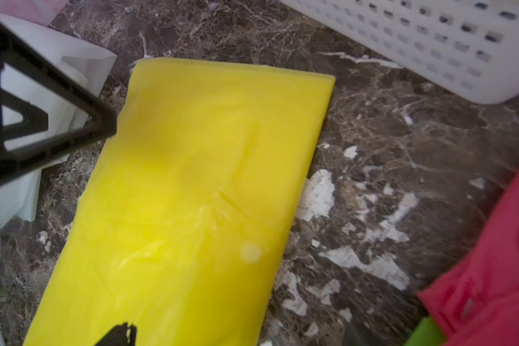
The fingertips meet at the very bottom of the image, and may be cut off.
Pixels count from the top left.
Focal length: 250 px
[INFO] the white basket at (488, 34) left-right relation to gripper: right
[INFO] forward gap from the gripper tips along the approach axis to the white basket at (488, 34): 0.070 m
